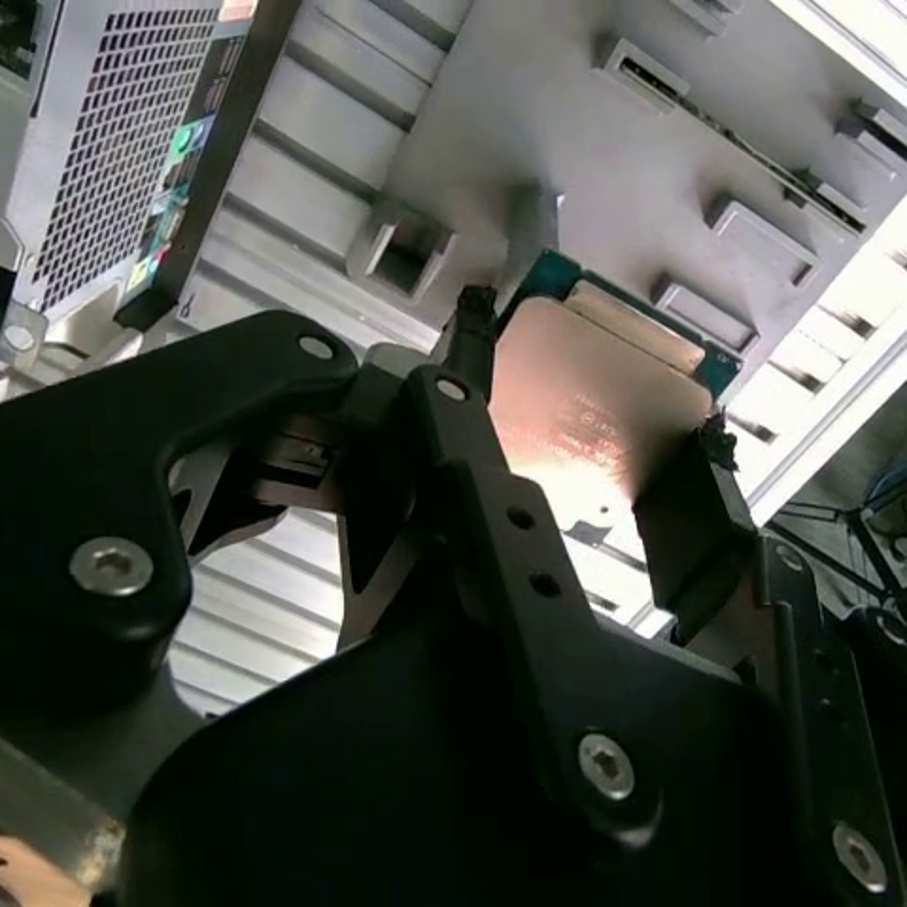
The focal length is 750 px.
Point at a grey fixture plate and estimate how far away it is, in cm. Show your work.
Pixel: (522, 108)
Edges: (414, 128), (884, 217)
Span in the image = sqrt((884 - 414)**2 + (217 - 128)**2) = 478 px
True span ~ 23.1 cm
Depth = focal length * true span / span in the image = 750 * 23.1 / 478 = 36.2 cm
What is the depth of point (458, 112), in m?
0.34
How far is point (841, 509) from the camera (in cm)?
153.7
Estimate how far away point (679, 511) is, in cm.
14.6
